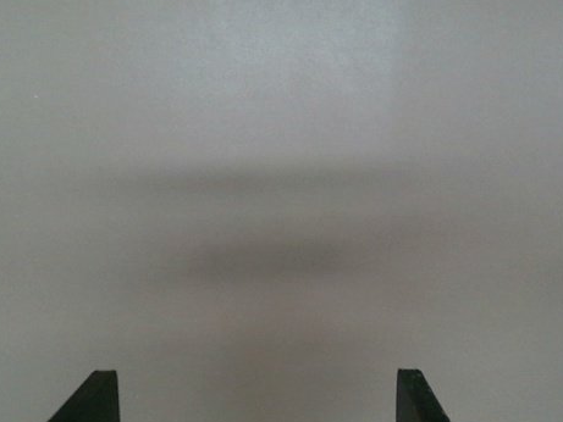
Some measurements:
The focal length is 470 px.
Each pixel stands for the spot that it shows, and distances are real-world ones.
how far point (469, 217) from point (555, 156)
That's roughly 11.4 centimetres.

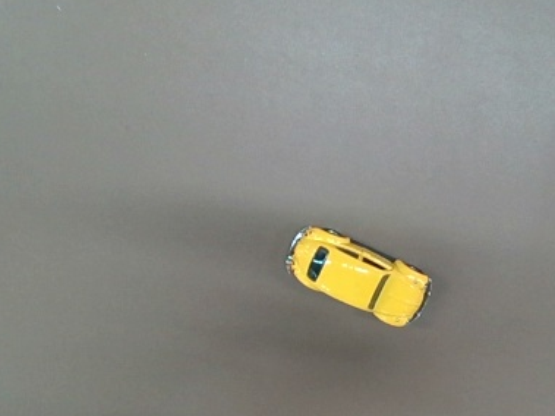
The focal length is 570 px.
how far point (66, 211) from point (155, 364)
That's roughly 14.1 centimetres.

